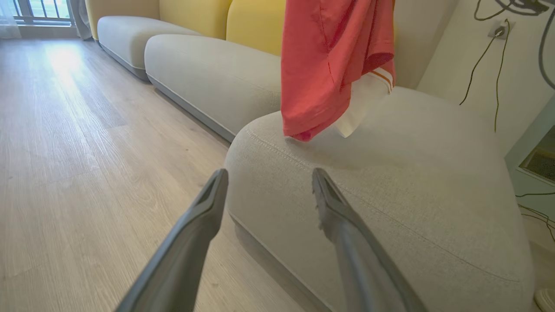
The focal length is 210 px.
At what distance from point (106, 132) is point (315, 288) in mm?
1054

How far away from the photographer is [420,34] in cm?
108.1

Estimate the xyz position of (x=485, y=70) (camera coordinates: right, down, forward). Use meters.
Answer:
(1.120, -0.421, 1.075)

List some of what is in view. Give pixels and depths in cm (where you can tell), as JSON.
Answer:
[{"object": "white striped hem", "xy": [379, 79]}, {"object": "seat", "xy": [411, 173], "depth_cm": 34.5}]

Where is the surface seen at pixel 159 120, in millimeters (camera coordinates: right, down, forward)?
(-603, -149, 1098)

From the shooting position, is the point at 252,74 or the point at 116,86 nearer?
the point at 252,74

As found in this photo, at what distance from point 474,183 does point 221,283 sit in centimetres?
55.3

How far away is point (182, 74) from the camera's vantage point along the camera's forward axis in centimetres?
104.7

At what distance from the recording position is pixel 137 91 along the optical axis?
4.506 feet

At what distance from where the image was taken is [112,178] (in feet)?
2.335

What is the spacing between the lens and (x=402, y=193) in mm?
318

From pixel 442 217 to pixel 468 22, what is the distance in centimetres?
135.2

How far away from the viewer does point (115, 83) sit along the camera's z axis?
1.437 metres

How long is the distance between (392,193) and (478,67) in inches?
51.21

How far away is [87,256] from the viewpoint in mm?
489

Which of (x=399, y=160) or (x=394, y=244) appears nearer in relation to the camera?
(x=394, y=244)

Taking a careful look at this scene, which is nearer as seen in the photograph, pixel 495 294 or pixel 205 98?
pixel 495 294

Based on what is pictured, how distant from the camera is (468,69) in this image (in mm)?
1122
